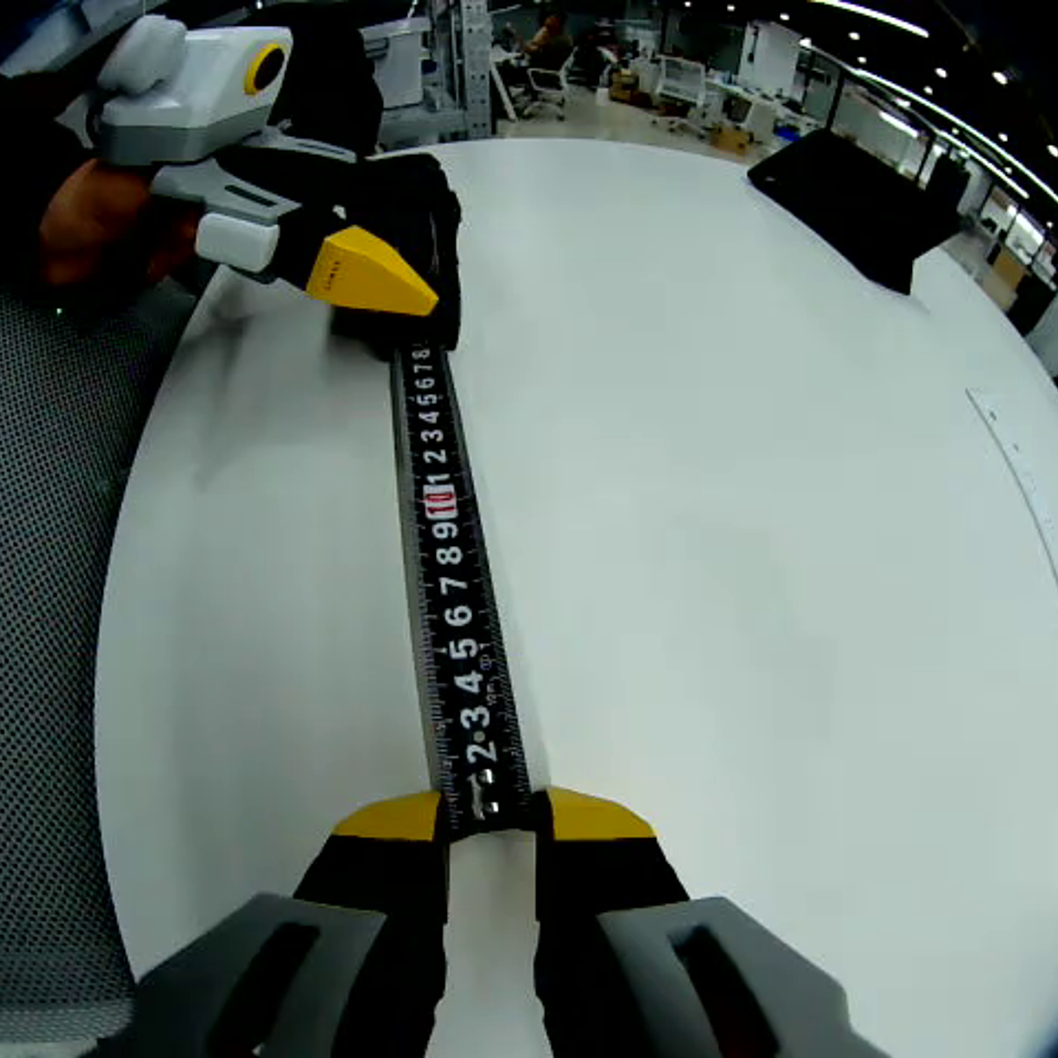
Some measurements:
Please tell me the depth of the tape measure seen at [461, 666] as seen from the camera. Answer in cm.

12.1 cm.

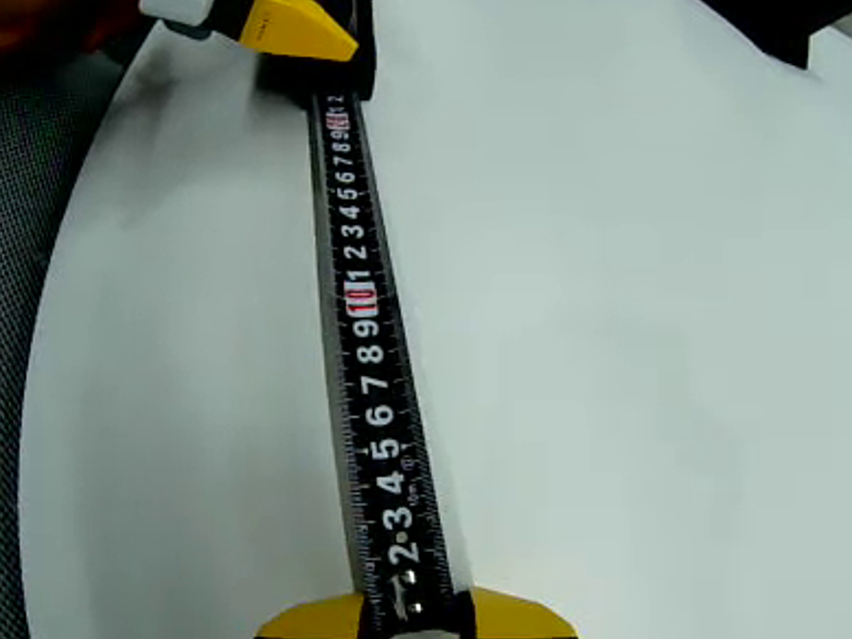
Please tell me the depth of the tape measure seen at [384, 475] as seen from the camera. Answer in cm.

11.8 cm.

